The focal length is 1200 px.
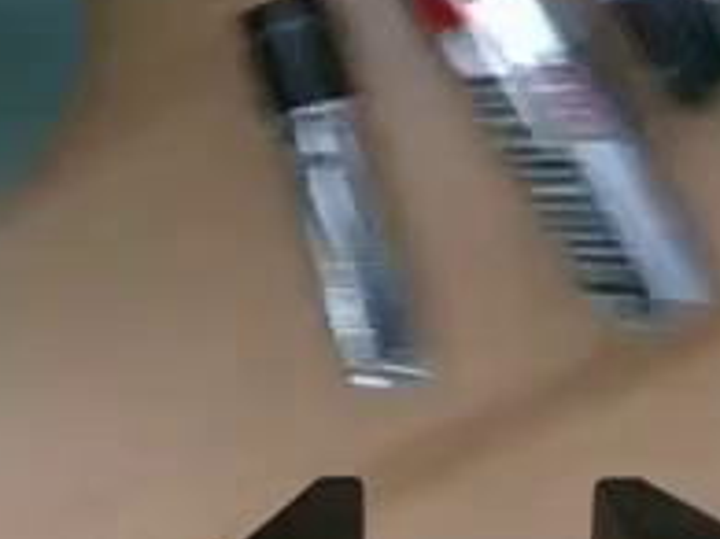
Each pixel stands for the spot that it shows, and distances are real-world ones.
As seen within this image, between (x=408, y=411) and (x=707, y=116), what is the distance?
47 mm

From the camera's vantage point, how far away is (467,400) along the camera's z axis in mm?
138

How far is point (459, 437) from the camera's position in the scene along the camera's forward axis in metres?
0.139

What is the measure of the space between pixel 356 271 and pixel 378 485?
2.7 cm

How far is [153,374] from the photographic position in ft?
0.480

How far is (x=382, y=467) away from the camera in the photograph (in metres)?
0.141

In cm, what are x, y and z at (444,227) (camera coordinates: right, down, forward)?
(1.0, -0.5, 13.6)

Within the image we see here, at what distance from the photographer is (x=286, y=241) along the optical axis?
0.141 m

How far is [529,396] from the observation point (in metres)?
0.137

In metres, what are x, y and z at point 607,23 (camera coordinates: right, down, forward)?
(0.026, -0.026, 0.128)

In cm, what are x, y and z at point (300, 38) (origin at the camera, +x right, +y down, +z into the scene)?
(-0.6, -2.4, 12.9)

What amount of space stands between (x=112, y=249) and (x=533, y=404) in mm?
54

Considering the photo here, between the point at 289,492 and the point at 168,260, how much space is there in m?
0.032

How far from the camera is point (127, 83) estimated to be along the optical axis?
0.142m

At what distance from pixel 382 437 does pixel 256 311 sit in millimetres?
21

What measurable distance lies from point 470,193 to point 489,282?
10 mm

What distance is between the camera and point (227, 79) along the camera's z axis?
139 mm

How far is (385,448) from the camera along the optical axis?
14.1 centimetres
